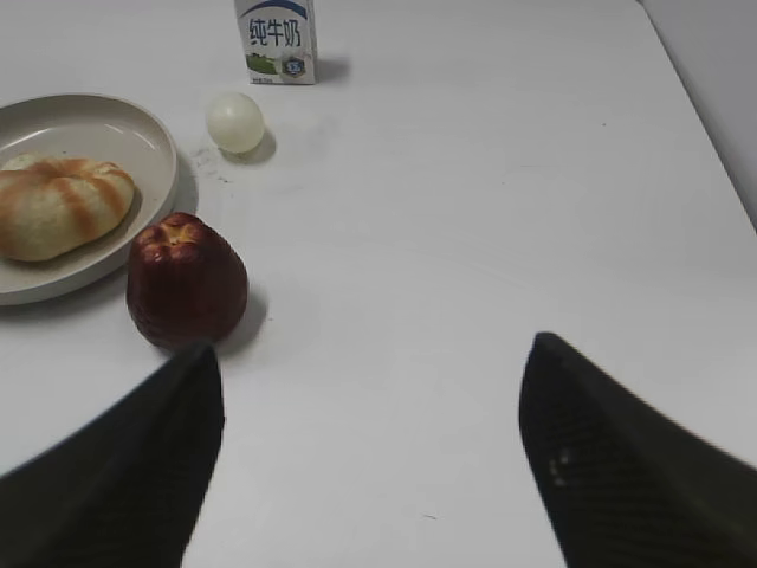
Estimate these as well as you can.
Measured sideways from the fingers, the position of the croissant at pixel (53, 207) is two hundred twenty-six millimetres to the left.
